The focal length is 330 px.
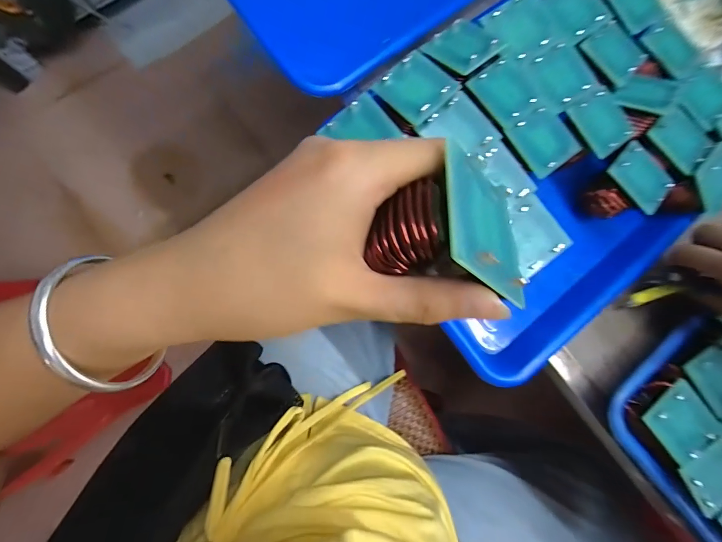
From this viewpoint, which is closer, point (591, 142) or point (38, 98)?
point (591, 142)

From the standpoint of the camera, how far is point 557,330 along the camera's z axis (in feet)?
0.883

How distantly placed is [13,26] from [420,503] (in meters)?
1.378

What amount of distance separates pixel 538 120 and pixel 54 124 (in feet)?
4.608

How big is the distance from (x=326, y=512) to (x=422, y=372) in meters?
0.685

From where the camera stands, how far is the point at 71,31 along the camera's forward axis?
93.7 cm

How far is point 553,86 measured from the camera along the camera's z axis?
0.853ft

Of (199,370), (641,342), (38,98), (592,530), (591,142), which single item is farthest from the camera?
(38,98)

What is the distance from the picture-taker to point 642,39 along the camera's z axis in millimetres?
275

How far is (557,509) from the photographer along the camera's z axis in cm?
45.9

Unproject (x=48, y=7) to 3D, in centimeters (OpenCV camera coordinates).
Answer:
(-82.1, -69.2, 87.9)

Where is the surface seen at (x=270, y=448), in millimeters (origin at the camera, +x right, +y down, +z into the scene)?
(-81, 160, 301)

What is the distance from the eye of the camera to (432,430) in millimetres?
497

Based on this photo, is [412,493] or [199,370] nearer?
[412,493]

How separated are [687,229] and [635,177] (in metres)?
0.082

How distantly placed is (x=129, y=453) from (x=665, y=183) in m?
0.516

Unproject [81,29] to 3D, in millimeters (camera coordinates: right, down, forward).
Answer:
(-794, -685, 950)

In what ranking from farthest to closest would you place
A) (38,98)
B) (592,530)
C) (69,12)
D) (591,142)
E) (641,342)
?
(38,98), (69,12), (592,530), (641,342), (591,142)

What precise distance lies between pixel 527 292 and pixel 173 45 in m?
1.253

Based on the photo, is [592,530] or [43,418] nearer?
[43,418]

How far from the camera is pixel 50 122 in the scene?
105.0 centimetres

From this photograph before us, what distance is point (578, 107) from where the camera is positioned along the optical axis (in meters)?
0.259

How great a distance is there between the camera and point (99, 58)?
39.68 inches
